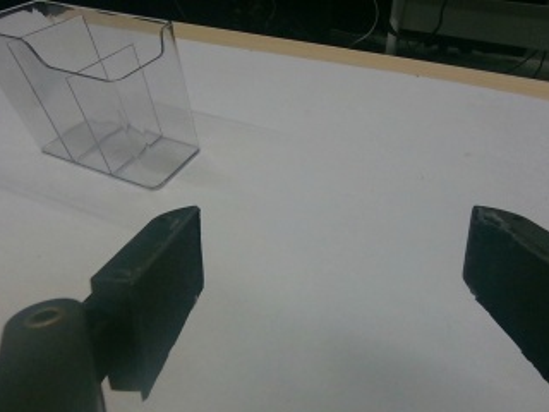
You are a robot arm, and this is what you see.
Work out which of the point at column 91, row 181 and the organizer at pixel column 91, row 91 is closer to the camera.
organizer at pixel column 91, row 91

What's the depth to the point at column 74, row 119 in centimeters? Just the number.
26.3

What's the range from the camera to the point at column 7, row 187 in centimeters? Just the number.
29.4

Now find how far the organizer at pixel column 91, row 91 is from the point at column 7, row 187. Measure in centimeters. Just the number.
12.2

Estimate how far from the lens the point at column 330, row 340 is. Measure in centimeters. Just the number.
19.2

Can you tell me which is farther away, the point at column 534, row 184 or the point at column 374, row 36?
point at column 374, row 36

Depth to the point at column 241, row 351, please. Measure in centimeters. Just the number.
19.2

